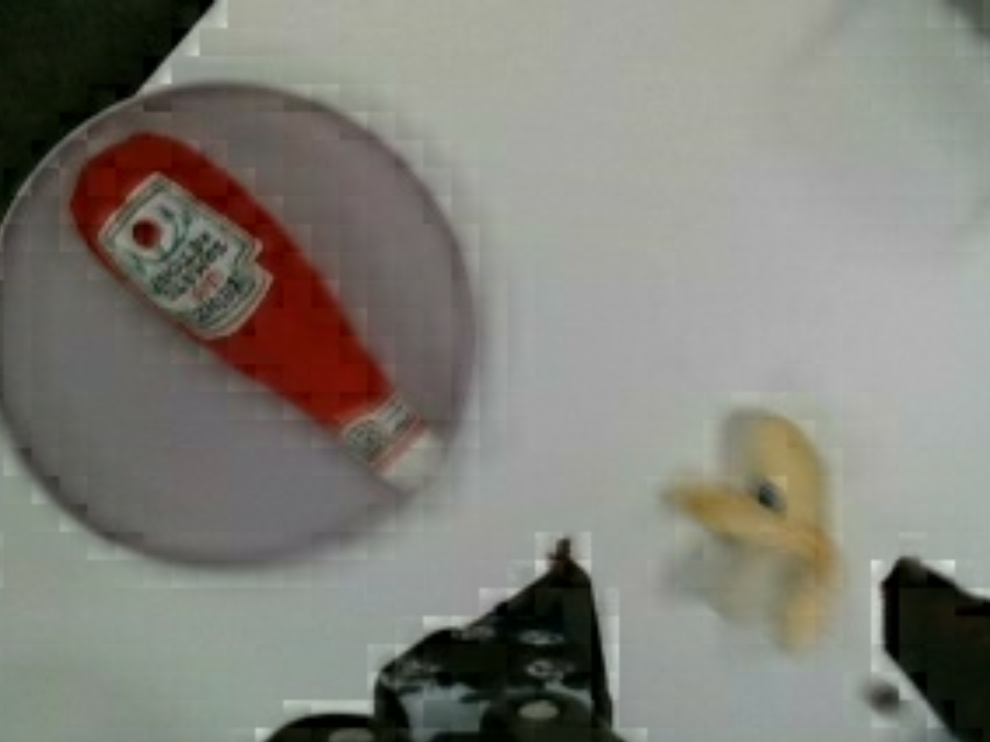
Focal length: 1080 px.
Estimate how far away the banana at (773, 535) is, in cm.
57.1
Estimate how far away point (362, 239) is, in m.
0.556
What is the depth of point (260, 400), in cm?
55.6
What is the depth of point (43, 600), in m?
0.558
